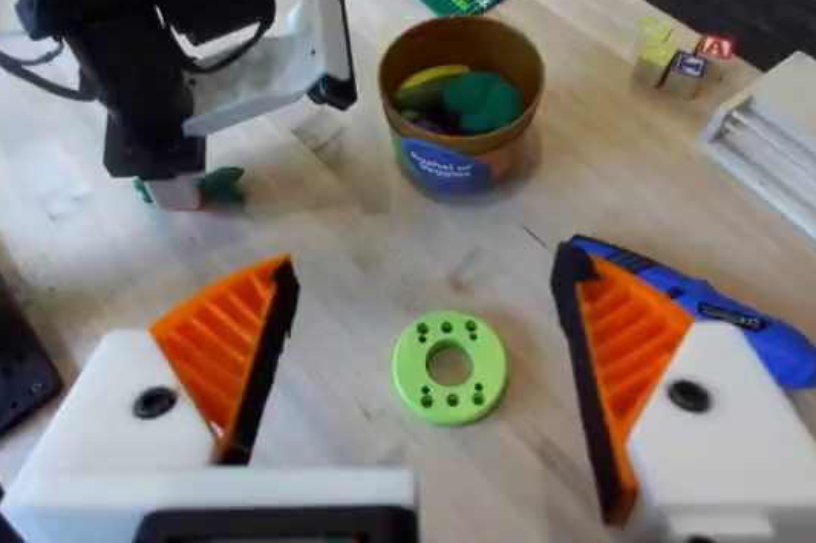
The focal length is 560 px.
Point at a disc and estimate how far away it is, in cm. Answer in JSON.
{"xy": [447, 364], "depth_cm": 44.7}
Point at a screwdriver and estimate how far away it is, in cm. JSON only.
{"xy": [778, 346], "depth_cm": 40.6}
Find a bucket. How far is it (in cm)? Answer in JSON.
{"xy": [461, 100], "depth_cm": 45.9}
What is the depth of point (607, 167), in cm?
54.8
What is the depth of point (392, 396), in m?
0.443
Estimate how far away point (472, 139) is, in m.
0.434
